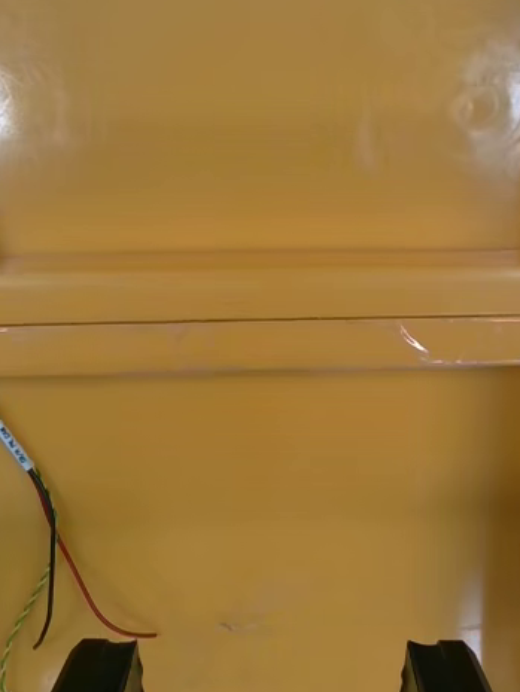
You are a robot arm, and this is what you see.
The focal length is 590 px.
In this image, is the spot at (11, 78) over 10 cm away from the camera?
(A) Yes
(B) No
A
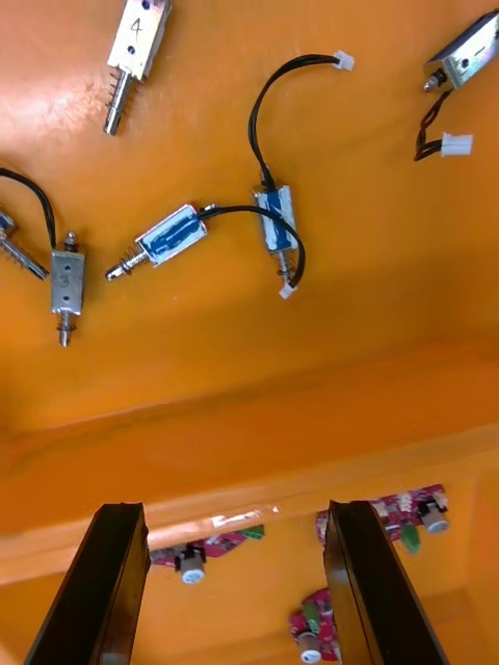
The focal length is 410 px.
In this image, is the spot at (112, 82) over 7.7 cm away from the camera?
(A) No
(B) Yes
B
